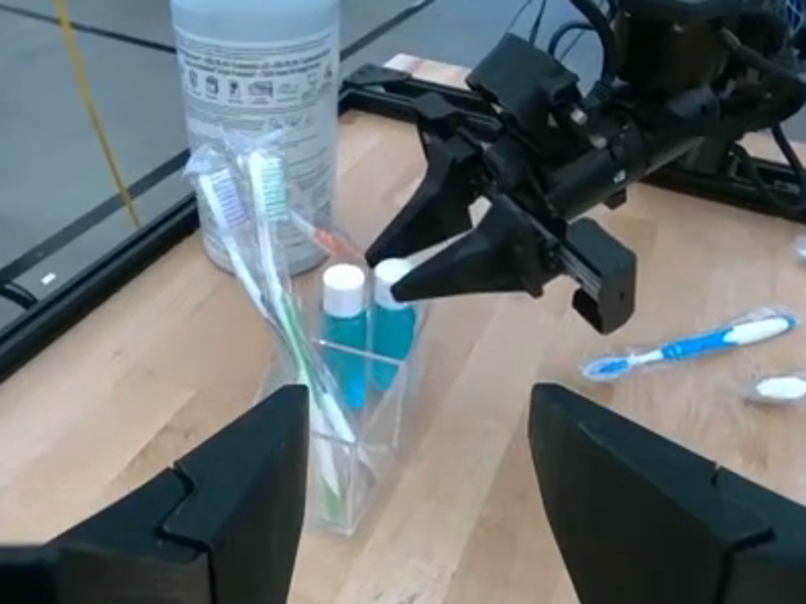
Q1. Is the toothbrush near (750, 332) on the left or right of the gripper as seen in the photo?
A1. Right, I think.

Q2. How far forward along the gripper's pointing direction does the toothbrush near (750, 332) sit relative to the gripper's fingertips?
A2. Something like 33.0cm.

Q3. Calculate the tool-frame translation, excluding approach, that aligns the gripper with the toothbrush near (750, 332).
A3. Shift 26.8cm to the right and 13.0cm down.

